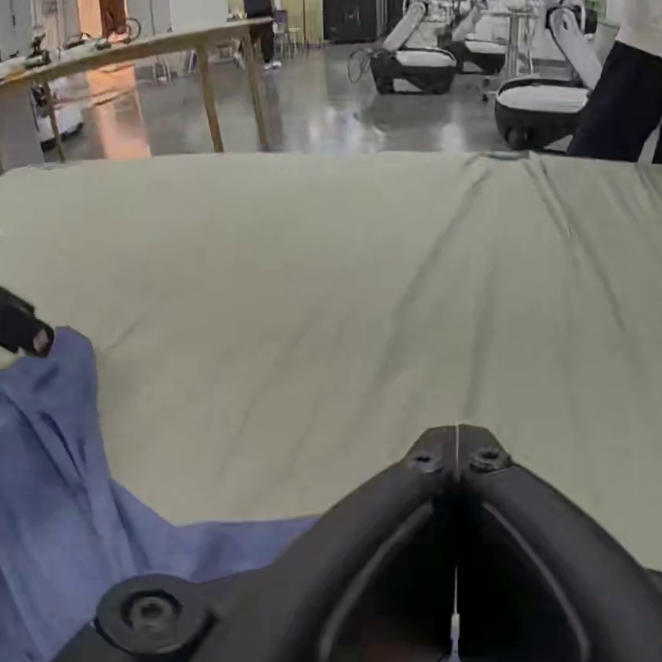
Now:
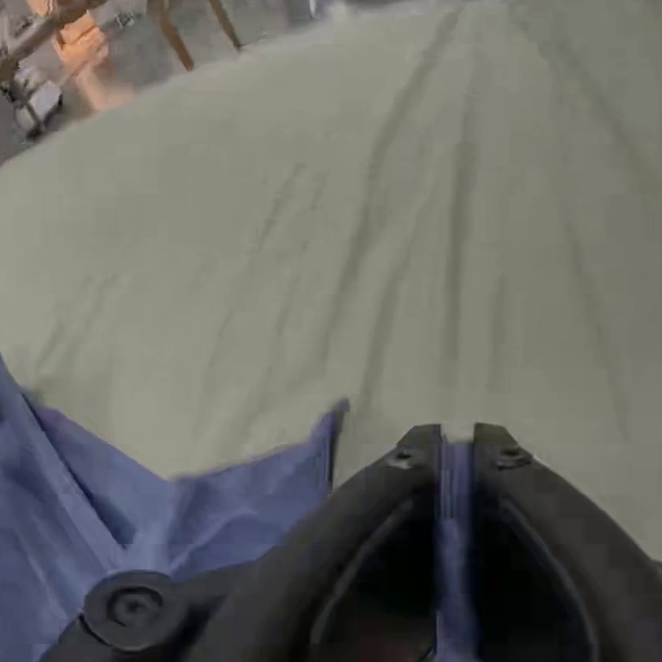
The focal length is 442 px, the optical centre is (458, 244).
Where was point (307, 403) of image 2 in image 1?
[327, 483]
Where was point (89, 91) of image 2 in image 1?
[105, 125]
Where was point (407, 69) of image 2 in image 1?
[441, 218]
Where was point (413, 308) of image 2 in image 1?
[434, 423]
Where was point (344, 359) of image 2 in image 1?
[369, 454]
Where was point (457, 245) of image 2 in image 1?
[475, 379]
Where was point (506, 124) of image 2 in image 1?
[523, 287]
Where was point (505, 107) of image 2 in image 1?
[523, 272]
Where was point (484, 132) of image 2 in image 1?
[504, 290]
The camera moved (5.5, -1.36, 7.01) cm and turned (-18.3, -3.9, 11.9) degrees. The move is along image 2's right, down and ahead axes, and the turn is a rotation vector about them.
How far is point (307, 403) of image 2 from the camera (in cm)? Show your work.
Match in image 1: (327, 483)
Lens distortion: too large to triangulate
Depth by eye ~ 26.8 cm
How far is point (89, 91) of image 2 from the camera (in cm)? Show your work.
Match in image 1: (105, 125)
Lens distortion: too large to triangulate
Depth by eye ~ 305.1 cm
